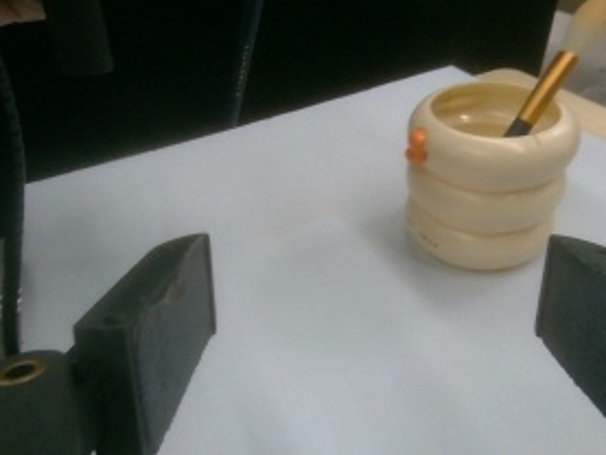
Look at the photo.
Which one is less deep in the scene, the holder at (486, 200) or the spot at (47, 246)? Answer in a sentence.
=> For the holder at (486, 200) versus the spot at (47, 246), closer to the camera is the holder at (486, 200).
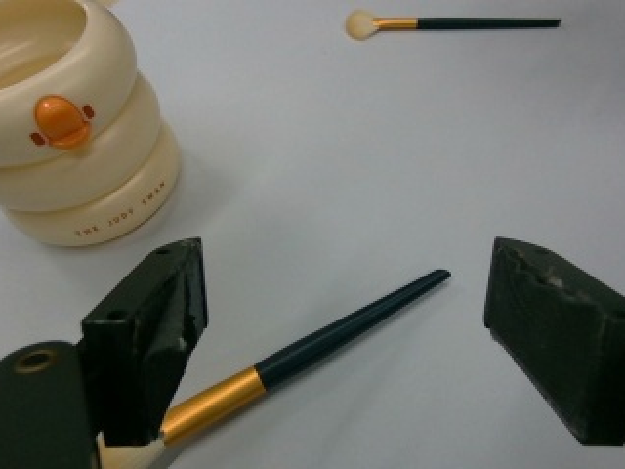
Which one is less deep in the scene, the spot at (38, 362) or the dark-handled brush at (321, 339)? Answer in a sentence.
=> For the spot at (38, 362) versus the dark-handled brush at (321, 339), closer to the camera is the spot at (38, 362).
